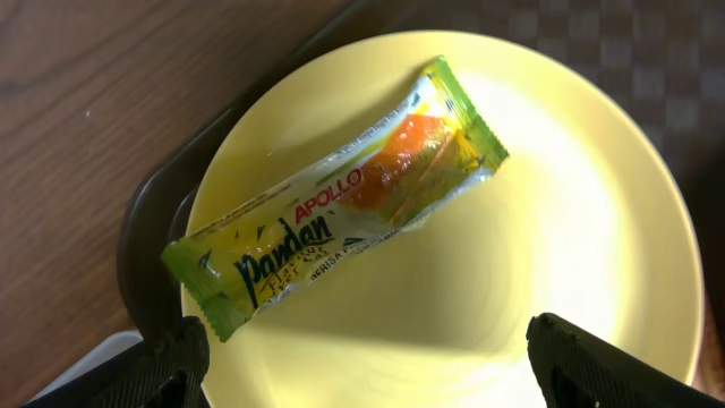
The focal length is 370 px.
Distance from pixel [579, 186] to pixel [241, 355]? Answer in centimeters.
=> Roughly 15.3 cm
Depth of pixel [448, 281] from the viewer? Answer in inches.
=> Roughly 6.0 in
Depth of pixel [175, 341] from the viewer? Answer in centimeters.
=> Roughly 8.2 cm
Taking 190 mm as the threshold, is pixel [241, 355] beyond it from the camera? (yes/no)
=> No
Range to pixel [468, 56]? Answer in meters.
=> Roughly 0.146 m
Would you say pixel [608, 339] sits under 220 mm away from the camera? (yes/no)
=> Yes
